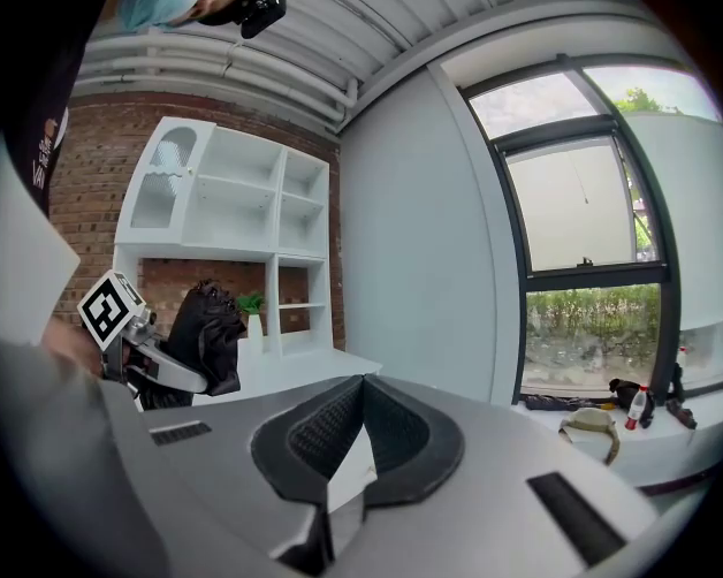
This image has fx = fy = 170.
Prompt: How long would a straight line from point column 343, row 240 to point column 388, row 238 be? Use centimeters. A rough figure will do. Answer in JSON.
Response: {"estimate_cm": 47}

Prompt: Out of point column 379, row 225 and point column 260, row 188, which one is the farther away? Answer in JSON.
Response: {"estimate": "point column 379, row 225"}

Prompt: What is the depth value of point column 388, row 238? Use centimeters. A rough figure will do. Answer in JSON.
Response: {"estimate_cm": 105}

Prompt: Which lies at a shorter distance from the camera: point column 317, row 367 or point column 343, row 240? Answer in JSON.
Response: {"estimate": "point column 317, row 367"}

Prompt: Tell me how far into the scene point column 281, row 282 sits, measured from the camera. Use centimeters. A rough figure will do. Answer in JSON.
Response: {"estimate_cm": 107}

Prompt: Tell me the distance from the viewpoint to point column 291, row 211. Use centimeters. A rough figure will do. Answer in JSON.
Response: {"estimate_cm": 100}

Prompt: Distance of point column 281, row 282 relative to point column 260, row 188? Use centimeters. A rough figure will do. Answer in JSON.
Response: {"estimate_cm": 58}

